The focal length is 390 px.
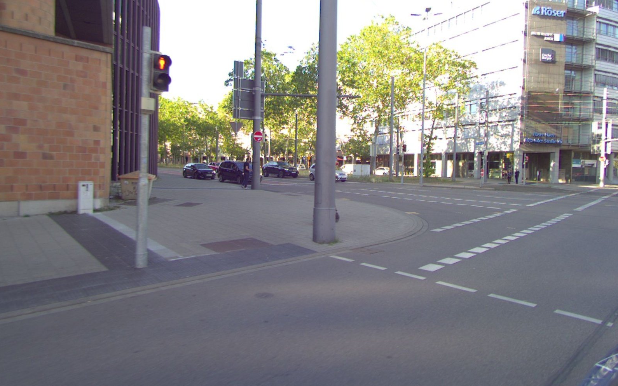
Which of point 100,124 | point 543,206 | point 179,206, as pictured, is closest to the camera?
point 100,124

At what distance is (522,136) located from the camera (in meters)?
48.3

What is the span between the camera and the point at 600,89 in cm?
4950

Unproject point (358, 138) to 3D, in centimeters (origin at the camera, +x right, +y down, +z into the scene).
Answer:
(914, -981, 7181)

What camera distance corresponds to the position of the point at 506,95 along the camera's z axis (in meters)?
50.2

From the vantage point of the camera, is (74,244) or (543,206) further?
(543,206)

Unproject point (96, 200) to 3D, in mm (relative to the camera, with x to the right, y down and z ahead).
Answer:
(-6003, 217, 10753)

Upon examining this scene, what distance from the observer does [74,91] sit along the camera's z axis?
33.2 ft

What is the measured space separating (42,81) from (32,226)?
3838 millimetres

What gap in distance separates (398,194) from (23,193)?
16.4 m

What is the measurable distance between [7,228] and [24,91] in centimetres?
358

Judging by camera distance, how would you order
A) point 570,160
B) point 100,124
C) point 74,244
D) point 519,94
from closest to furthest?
point 74,244
point 100,124
point 519,94
point 570,160

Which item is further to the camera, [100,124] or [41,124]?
[100,124]

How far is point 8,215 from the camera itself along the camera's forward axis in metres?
9.37

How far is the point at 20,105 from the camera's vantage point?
30.6ft

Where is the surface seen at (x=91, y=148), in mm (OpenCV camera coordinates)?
(-6060, -1198, 10530)

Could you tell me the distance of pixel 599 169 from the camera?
177 ft

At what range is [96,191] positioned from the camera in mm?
10718

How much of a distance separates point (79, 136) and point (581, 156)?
5994 cm

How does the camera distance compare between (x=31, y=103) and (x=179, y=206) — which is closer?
(x=31, y=103)

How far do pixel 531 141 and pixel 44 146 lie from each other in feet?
167

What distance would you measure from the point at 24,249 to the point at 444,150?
59.4m

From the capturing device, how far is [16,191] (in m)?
9.43
